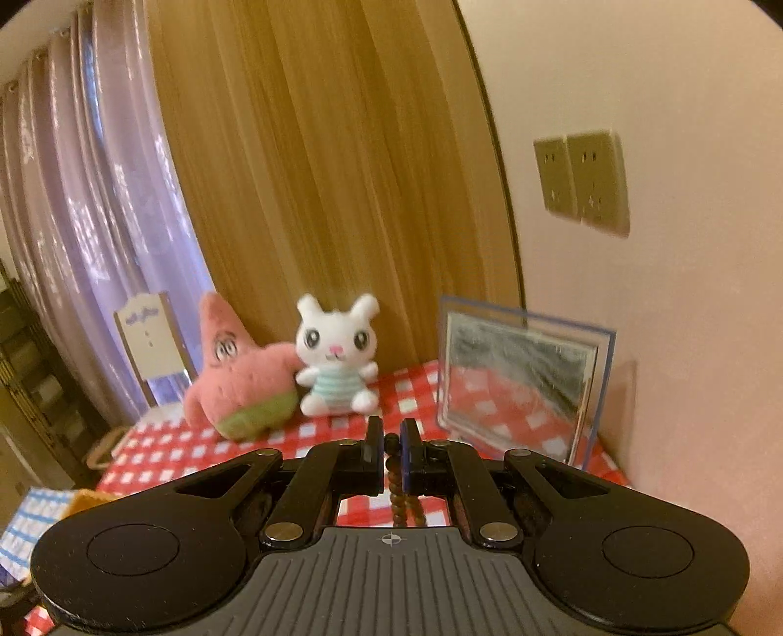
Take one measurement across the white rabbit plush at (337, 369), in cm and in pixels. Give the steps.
Physical size ≈ 15.6 cm
Endpoints: (337, 311), (337, 414)
Apparent size = 414 − 311 = 103 px
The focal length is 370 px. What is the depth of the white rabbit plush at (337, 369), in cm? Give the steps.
Depth = focal length × physical size / apparent size = 370 × 15.6 / 103 = 56.0 cm
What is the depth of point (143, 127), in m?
1.121
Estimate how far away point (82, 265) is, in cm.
132.5
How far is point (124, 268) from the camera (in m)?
1.353
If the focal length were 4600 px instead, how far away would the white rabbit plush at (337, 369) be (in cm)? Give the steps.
Depth = focal length × physical size / apparent size = 4600 × 15.6 / 103 = 696.7 cm
